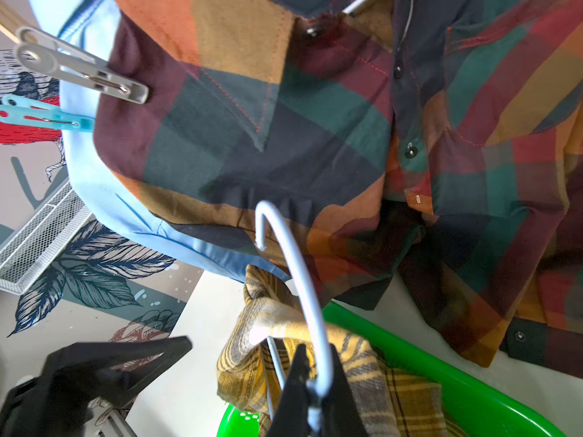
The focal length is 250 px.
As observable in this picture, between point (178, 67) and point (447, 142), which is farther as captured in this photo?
point (447, 142)

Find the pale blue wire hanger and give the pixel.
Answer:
(302, 272)

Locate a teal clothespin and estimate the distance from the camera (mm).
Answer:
(42,117), 217 mm

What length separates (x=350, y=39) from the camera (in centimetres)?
16.3

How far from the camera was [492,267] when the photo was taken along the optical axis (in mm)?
280

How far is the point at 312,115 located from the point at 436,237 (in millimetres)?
283

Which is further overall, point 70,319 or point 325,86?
point 70,319

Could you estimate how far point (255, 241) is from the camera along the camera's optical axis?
252 millimetres

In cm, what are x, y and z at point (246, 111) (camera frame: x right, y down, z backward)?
(-2.5, -5.7, -14.2)

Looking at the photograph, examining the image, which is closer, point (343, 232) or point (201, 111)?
point (201, 111)

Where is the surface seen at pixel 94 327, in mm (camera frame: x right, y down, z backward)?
(-473, 246, -641)

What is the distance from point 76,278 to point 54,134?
305 millimetres

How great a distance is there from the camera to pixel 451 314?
32.8cm

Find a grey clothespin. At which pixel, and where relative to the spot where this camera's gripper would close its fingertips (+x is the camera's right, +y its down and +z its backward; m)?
(82, 72), offset (-0.124, -0.125, -0.050)

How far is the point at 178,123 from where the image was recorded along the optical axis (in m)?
0.180

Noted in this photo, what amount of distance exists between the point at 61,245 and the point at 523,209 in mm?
739

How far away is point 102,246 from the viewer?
651mm

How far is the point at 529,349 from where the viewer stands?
0.282 m

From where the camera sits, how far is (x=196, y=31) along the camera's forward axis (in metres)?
0.133

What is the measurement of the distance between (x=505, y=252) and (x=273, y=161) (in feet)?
0.927
